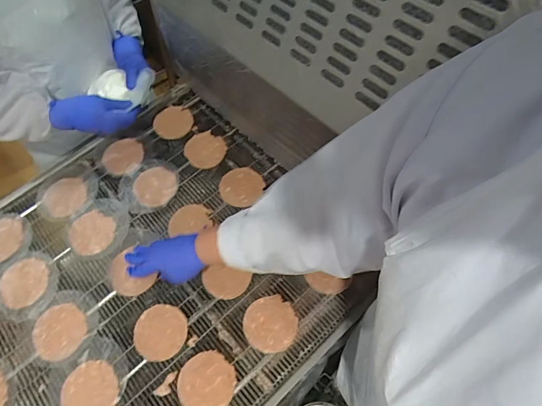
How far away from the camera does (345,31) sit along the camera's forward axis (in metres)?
0.453

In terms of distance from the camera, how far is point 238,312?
0.608m

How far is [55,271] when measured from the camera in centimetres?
65.4

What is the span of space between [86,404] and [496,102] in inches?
25.13

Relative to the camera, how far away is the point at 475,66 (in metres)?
0.207

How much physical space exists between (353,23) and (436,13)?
0.312ft

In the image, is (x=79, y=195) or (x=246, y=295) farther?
(x=79, y=195)

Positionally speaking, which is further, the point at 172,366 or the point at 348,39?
the point at 172,366

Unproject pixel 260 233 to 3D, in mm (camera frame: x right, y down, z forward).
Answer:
(-15, 41, 498)

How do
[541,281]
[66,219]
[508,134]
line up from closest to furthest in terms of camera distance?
1. [541,281]
2. [508,134]
3. [66,219]

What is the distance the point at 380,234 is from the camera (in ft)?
1.037

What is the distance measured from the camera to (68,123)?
0.715 meters

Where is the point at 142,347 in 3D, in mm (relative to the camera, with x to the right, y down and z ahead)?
(-204, 230, 577)

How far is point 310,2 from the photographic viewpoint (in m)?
0.476

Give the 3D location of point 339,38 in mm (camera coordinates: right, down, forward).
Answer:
(87, -210, 462)

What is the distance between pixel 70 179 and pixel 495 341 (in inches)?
30.39

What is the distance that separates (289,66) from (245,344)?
1.420 ft

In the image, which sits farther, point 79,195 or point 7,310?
point 79,195

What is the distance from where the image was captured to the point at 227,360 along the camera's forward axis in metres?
0.569

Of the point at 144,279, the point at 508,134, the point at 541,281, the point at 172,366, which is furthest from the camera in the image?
the point at 144,279

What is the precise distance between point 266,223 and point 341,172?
6.12 inches

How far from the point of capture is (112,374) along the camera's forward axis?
56.7 centimetres

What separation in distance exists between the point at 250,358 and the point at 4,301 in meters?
0.433
